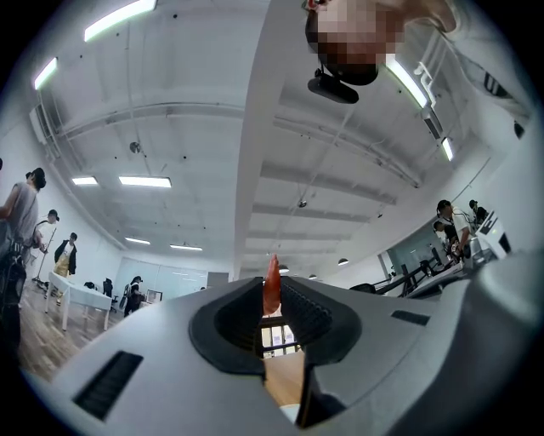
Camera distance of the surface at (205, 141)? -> 216cm from the camera.
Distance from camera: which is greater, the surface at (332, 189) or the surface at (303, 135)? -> It's the surface at (332, 189).
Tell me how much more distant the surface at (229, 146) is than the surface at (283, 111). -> Approximately 65cm.
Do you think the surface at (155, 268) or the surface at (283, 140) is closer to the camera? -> The surface at (283, 140), I think.
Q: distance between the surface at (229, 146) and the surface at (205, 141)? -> Around 49cm.
